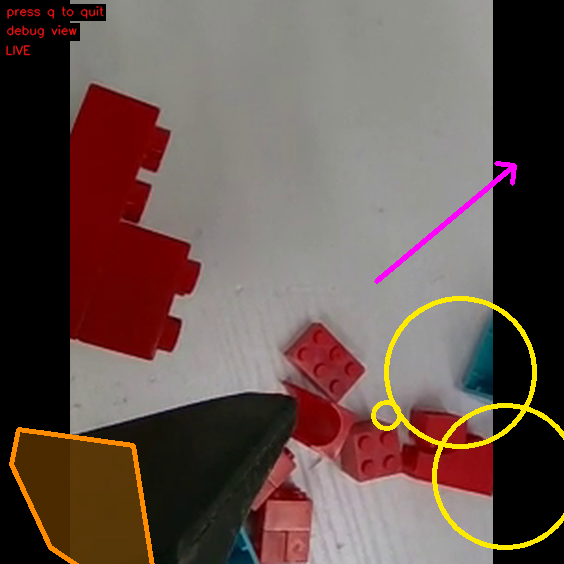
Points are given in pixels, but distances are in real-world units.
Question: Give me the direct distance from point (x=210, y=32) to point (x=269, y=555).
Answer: about 17.9 centimeters

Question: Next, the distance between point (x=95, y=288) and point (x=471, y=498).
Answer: about 16.6 centimeters

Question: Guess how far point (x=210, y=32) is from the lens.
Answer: about 26.0 centimeters

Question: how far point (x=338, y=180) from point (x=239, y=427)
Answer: about 15.2 centimeters

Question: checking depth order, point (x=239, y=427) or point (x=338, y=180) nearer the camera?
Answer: point (x=239, y=427)

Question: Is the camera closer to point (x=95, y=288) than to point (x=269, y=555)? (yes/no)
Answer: yes

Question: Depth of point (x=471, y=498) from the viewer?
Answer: about 27.4 centimeters

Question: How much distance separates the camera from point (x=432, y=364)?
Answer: about 27.3 centimeters

